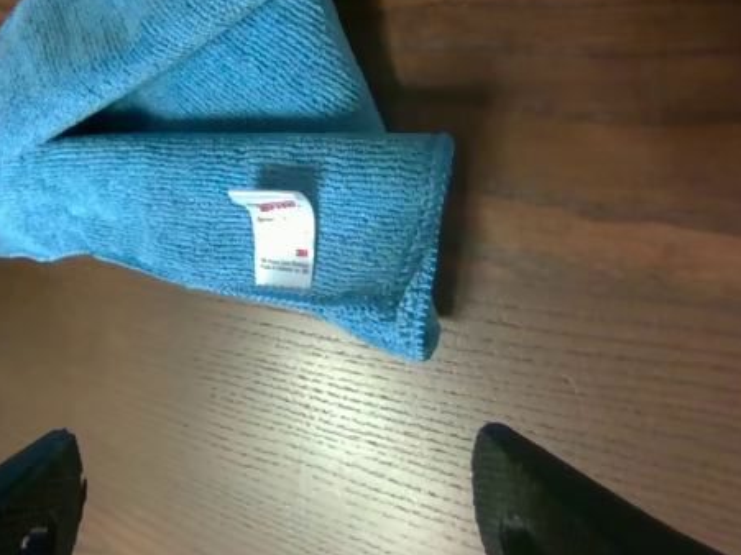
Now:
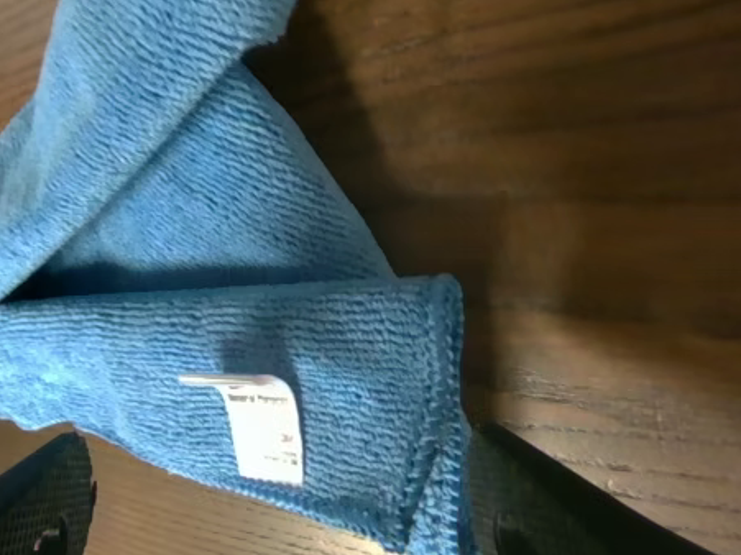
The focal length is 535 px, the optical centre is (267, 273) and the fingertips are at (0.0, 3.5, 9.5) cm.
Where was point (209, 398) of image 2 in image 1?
[240, 220]
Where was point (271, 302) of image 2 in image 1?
[307, 143]
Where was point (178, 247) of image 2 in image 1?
[216, 103]
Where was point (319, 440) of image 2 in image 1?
[328, 255]
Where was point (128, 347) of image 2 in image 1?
[173, 174]
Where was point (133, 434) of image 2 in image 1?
[161, 253]
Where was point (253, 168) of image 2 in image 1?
[308, 39]
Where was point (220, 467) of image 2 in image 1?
[239, 278]
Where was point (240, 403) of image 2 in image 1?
[267, 223]
